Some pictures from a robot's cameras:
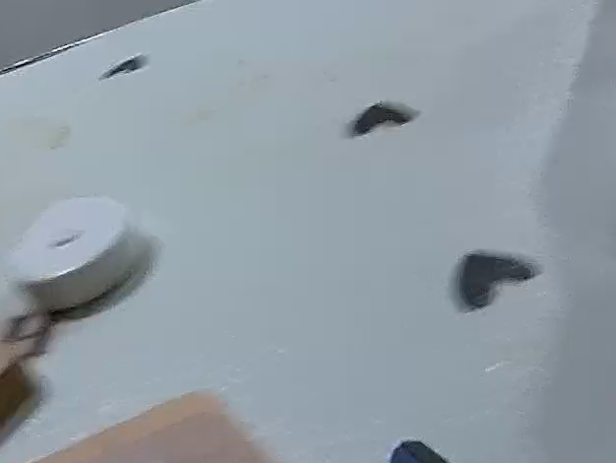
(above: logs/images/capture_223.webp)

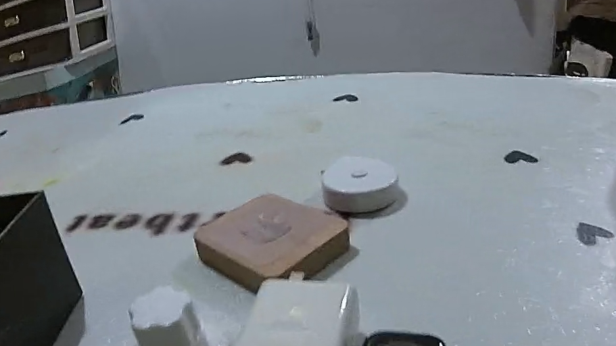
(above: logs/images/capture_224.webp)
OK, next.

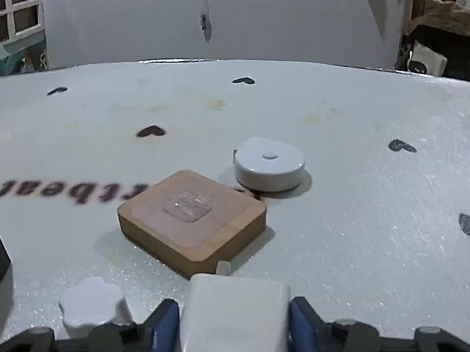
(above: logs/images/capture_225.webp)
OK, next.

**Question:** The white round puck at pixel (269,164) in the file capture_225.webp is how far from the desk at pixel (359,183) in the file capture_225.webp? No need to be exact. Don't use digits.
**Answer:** seven centimetres

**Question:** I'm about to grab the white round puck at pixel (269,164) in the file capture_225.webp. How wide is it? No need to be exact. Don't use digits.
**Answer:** five centimetres

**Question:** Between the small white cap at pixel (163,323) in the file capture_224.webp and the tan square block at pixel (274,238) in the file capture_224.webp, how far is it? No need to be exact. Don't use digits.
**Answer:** ten centimetres

